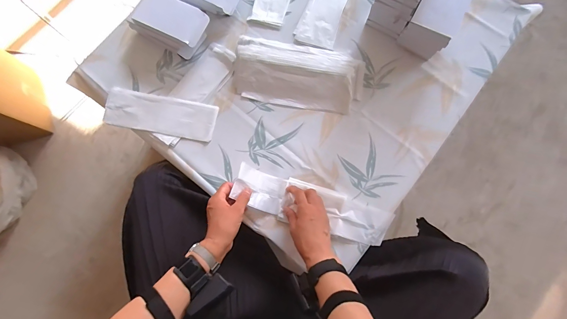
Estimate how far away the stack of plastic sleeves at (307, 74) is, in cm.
66.0
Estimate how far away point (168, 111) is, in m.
0.658
